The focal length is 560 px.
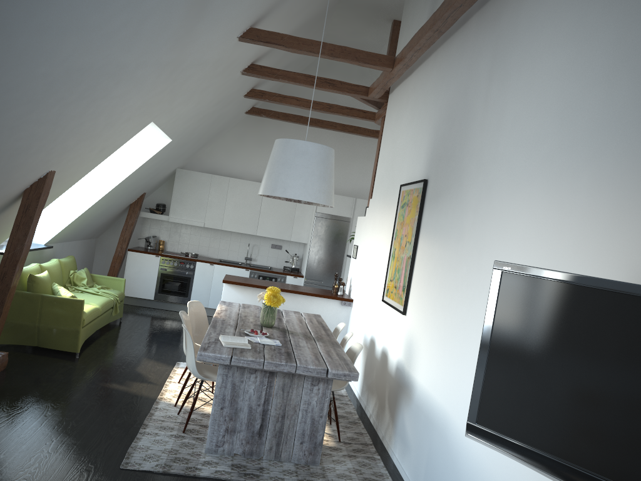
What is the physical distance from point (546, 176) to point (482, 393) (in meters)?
1.33

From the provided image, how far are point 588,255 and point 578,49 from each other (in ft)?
3.46

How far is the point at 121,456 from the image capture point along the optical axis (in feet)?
12.3

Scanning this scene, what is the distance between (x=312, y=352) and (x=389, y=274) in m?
1.45

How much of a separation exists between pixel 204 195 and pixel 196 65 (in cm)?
422

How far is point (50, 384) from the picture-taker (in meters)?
4.89

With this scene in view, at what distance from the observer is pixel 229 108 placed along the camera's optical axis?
8.25m

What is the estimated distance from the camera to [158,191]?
32.1 ft

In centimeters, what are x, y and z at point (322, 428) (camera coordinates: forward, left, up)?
(410, -1, -139)

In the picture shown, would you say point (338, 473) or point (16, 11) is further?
point (338, 473)

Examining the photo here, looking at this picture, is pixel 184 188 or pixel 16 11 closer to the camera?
pixel 16 11

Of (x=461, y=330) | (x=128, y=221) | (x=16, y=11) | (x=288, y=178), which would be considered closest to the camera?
(x=16, y=11)

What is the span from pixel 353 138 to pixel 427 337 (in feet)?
21.5

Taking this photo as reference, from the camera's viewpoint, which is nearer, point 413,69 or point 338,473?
point 338,473

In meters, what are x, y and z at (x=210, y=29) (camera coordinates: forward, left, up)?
(4.83, 0.96, 1.83)

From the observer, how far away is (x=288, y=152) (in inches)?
186

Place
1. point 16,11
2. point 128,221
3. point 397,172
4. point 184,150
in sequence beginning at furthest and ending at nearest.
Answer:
point 128,221 → point 184,150 → point 397,172 → point 16,11

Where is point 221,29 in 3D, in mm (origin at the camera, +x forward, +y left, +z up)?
(5025, 898, 1907)

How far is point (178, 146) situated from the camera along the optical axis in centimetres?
797

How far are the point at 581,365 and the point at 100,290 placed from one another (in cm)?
684

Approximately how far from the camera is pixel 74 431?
4030mm

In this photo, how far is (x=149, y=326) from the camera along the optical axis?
7.80 metres

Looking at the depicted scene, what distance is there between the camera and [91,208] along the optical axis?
742 centimetres
